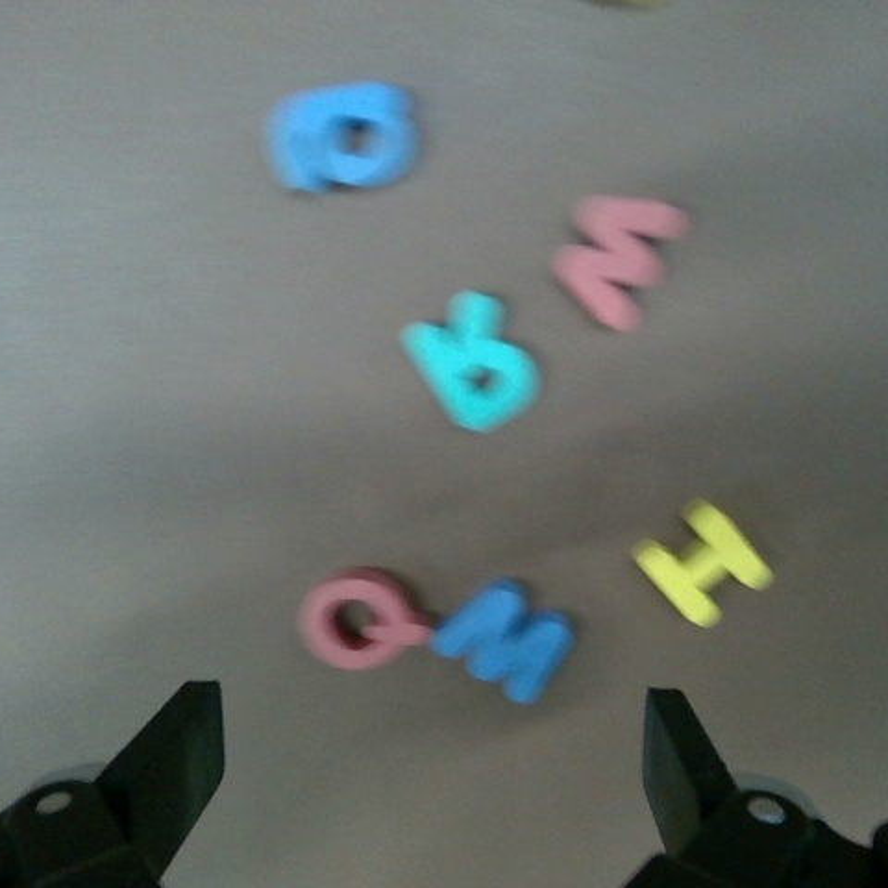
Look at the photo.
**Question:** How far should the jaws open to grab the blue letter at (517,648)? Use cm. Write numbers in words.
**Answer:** Four centimetres.

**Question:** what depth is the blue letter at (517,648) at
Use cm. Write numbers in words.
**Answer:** Twenty-three centimetres.

